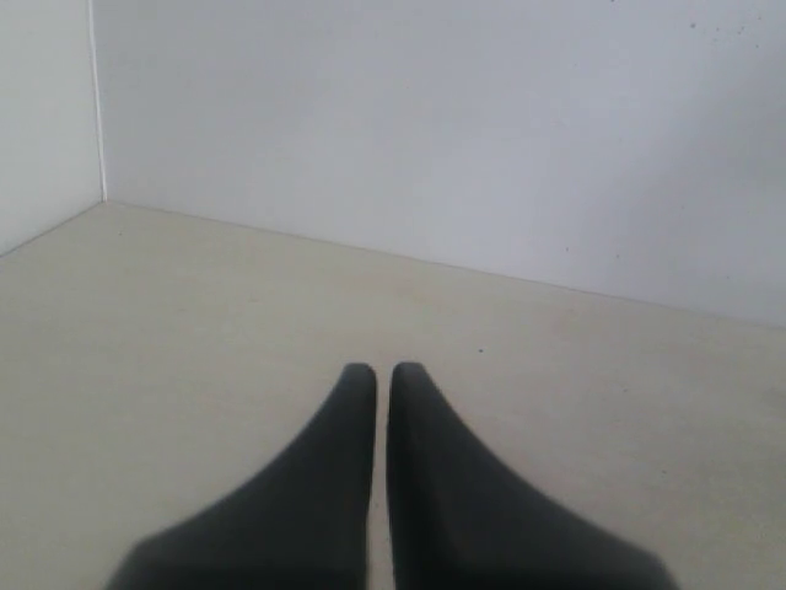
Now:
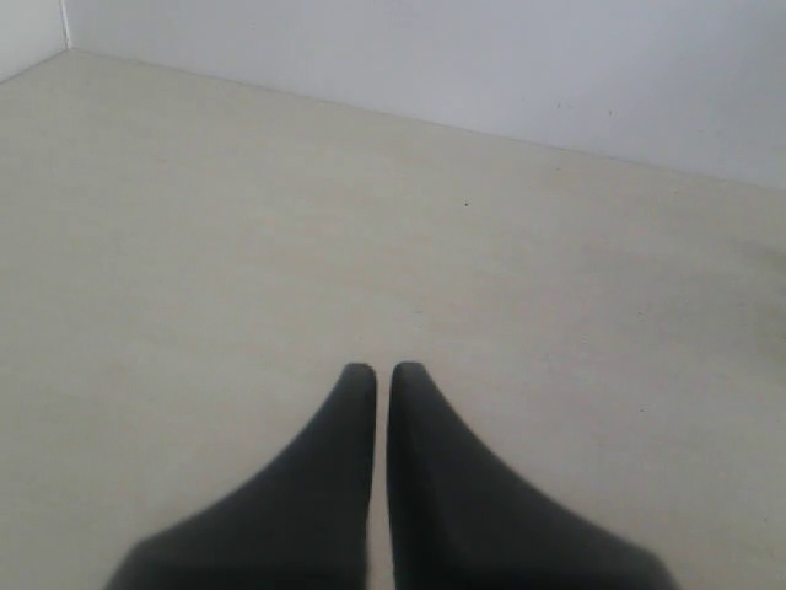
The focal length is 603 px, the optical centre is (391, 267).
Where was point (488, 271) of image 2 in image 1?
[509, 430]
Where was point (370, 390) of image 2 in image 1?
on the gripper
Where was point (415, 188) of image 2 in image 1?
[435, 338]
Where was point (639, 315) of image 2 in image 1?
[669, 480]
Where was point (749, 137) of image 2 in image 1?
[765, 284]
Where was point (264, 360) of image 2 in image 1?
hidden
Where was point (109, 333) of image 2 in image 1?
[128, 506]
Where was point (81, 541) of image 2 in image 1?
out of view
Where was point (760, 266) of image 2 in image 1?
out of view
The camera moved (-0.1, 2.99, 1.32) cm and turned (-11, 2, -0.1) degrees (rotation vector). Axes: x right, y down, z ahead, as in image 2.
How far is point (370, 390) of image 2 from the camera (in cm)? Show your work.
Match in image 1: it moves with the camera, so can't triangulate
Estimated depth ≈ 10.5 cm
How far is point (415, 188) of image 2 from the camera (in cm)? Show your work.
Match in image 1: (435, 338)
Lens distortion: small
Corrected for the turn = (435, 338) rotated by (11, -2, 0.1) degrees = (414, 222)
Shift in y = 222 − 188 = 34 px
Pixels from centre = 222 − 267 = -45 px
Depth = (focal length × move down − pixels from centre × move ahead) / shift = (603 × 2.99 − (-45) × 1.32) / 34 = (1802.97 − (-59.4)) / 34 = 1862.37 / 34 = 54.8 cm
